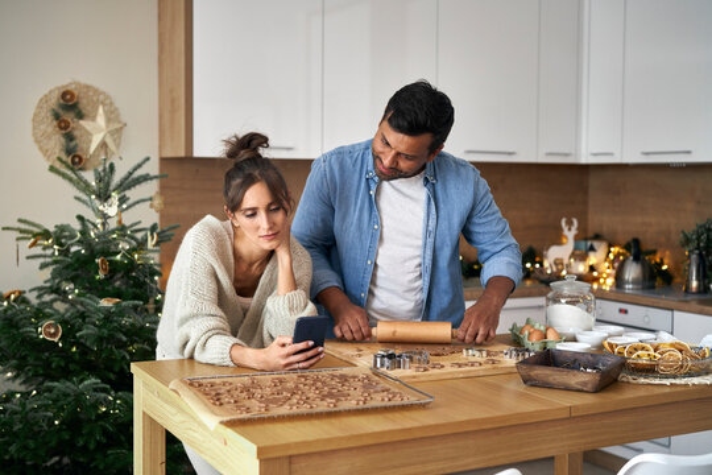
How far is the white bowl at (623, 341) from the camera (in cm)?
203.7
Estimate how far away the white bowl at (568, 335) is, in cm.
218.4
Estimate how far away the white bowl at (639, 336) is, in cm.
210.3
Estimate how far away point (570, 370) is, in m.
1.704
